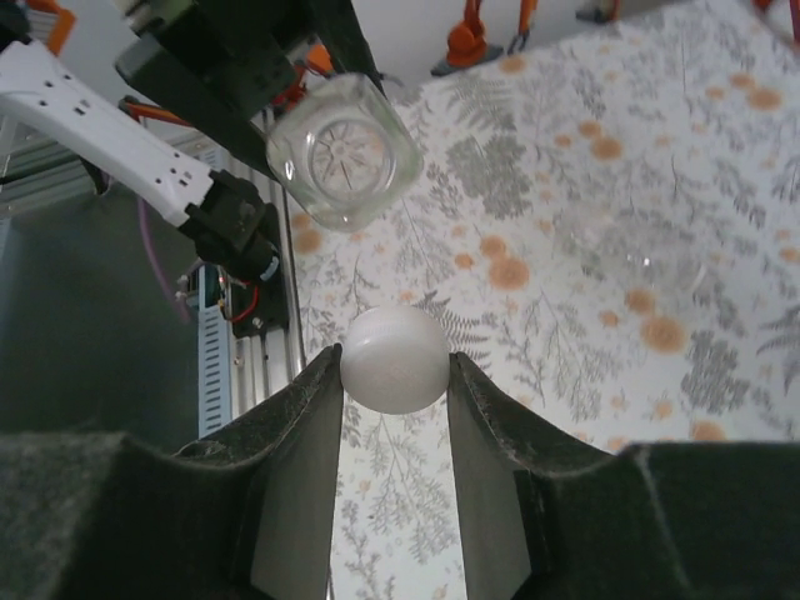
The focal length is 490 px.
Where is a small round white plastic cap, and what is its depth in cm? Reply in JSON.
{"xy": [395, 355], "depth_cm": 13.3}
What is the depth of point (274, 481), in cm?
6.6
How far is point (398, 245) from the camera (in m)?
0.62
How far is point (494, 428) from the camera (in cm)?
8.7
